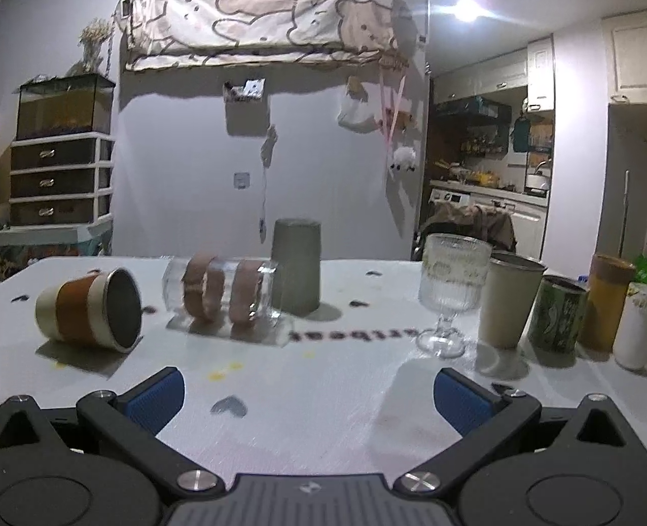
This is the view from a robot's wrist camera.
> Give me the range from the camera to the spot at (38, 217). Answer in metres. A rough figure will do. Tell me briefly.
Depth: 0.9 meters.
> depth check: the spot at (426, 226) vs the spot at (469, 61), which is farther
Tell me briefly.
The spot at (469, 61) is the farther one.
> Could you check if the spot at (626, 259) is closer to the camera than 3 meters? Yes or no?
Yes.
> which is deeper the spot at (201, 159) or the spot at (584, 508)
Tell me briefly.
The spot at (201, 159), by depth.
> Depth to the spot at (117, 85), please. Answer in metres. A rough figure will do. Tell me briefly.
Approximately 1.1 meters.
